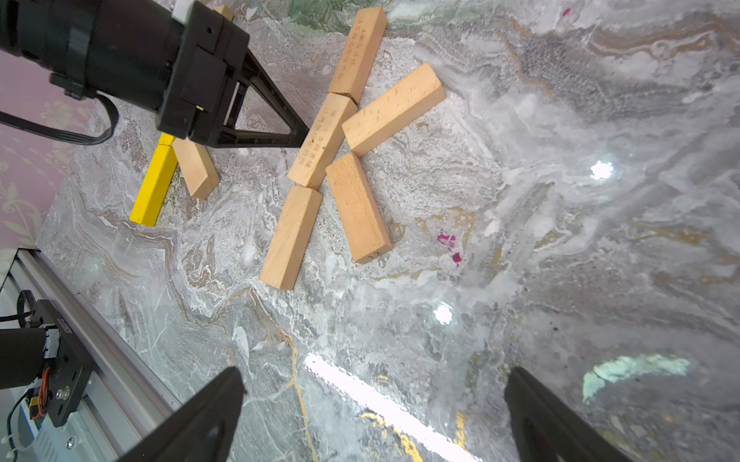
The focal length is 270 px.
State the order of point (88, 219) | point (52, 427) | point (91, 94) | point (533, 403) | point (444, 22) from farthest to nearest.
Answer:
point (88, 219) → point (52, 427) → point (444, 22) → point (91, 94) → point (533, 403)

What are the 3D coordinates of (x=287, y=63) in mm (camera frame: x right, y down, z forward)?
(-86, -163, 283)

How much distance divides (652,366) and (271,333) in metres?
0.224

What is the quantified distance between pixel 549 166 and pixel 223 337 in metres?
0.271

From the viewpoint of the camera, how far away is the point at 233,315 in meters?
0.237

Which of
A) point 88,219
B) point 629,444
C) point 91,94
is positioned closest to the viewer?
point 629,444

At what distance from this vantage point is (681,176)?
0.129 meters

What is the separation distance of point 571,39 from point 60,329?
595 millimetres

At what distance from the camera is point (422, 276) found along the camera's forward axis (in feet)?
0.568

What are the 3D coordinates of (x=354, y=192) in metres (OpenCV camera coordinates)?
(-0.011, -0.026, 0.194)

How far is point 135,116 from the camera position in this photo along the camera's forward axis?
16.44 inches

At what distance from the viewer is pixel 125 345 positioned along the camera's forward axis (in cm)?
29.6

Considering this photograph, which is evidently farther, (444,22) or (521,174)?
(444,22)

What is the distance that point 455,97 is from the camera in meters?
0.191

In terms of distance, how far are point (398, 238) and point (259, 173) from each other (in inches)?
6.21

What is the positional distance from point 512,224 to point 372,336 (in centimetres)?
10.8

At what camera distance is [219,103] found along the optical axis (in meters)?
0.174

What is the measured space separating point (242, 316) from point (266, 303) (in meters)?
0.028

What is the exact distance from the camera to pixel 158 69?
15.1cm

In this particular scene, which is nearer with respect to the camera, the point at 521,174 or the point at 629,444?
the point at 629,444

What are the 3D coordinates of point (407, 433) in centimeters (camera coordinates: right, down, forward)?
(2.2, 10.9, 15.7)

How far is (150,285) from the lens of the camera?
0.300 metres

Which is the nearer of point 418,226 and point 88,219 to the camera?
point 418,226
